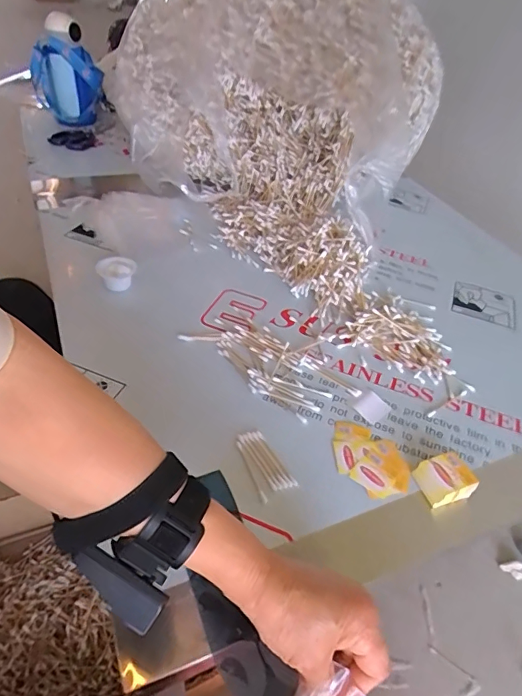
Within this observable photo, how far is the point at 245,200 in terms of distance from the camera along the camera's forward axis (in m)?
0.846

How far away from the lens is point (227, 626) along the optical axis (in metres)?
0.362

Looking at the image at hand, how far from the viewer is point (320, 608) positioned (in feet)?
0.999

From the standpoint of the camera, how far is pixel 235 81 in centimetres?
82.2

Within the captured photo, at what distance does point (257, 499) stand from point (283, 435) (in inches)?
3.22

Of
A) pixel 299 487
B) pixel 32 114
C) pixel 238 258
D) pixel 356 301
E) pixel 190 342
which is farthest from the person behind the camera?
pixel 32 114

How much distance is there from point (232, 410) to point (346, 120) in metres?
0.525

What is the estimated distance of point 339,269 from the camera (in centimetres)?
65.7

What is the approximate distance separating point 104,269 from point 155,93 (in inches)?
16.45

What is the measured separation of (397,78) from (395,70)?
13 millimetres

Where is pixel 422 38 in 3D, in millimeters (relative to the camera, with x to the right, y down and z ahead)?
(264, -507, 759)

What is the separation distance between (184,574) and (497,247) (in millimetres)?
809

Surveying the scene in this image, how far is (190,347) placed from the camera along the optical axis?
584 millimetres

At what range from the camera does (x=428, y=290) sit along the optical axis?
738 mm

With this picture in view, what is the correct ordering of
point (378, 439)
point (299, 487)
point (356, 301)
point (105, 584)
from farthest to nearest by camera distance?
point (356, 301)
point (378, 439)
point (299, 487)
point (105, 584)

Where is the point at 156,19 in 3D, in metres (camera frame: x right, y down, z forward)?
(-0.180, -0.565, 0.795)

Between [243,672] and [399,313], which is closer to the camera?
[243,672]

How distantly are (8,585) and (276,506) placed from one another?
56.4cm

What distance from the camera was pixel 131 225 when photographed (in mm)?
749

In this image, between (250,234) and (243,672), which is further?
(250,234)

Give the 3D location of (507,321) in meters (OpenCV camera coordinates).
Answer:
(0.374, -0.040, 0.702)

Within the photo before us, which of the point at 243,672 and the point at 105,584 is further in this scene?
the point at 243,672

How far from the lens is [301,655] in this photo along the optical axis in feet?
0.990
